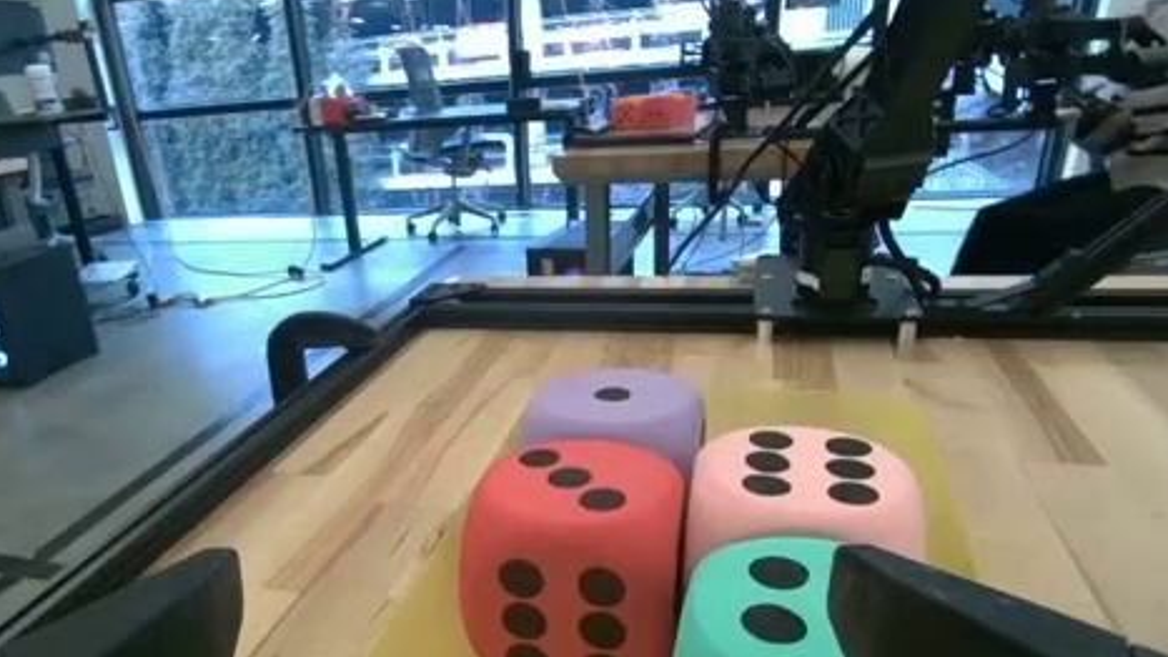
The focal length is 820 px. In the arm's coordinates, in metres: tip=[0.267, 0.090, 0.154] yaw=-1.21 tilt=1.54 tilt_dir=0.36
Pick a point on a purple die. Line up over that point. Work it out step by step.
Purple die: pixel (622, 404)
Spot straight below the gripper: below the picture
Error right in the picture ≈ 0.050 m
Error up in the picture ≈ 0.258 m
Picture right, in the arm's axes = (cos(yaw), sin(yaw)) = (cos(-1.21), sin(-1.21)) = (0.353, -0.936)
Picture up, in the arm's axes = (-sin(yaw), cos(yaw)) = (0.936, 0.353)
Move = error right × picture right + error up × picture up = 0.050 × (0.353, -0.936) + 0.258 × (0.936, 0.353) = (0.259, 0.044) m
Goal = tip + move = (0.267, 0.090) + (0.259, 0.044) = (0.526, 0.134) m
Length of the move = √(0.259² + 0.044²) = 0.263 m
Lined up already (within 0.02 m)? 0.263 ≥ 0.02, so no
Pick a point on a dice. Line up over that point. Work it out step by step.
Dice: pixel (572, 525)
Spot straight below the gripper: below the picture
Error right in the picture ≈ 0.016 m
Error up in the picture ≈ 0.156 m
Picture right, in the arm's axes = (cos(yaw), sin(yaw)) = (cos(-1.21), sin(-1.21)) = (0.353, -0.936)
Picture up, in the arm's axes = (-sin(yaw), cos(yaw)) = (0.936, 0.353)
Move = error right × picture right + error up × picture up = 0.016 × (0.353, -0.936) + 0.156 × (0.936, 0.353) = (0.152, 0.040) m
Goal = tip + move = (0.267, 0.090) + (0.152, 0.040) = (0.419, 0.130) m
Length of the move = √(0.152² + 0.040²) = 0.157 m
Lined up already (within 0.02 m)? 0.157 ≥ 0.02, so no
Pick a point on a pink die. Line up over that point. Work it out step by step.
Pink die: pixel (788, 480)
Spot straight below the gripper: below the picture
Error right in the picture ≈ 0.097 m
Error up in the picture ≈ 0.175 m
Picture right, in the arm's axes = (cos(yaw), sin(yaw)) = (cos(-1.21), sin(-1.21)) = (0.353, -0.936)
Picture up, in the arm's axes = (-sin(yaw), cos(yaw)) = (0.936, 0.353)
Move = error right × picture right + error up × picture up = 0.097 × (0.353, -0.936) + 0.175 × (0.936, 0.353) = (0.198, -0.029) m
Goal = tip + move = (0.267, 0.090) + (0.198, -0.029) = (0.465, 0.061) m
Length of the move = √(0.198² + (-0.029)²) = 0.200 m
Lined up already (within 0.02 m)? 0.200 ≥ 0.02, so no
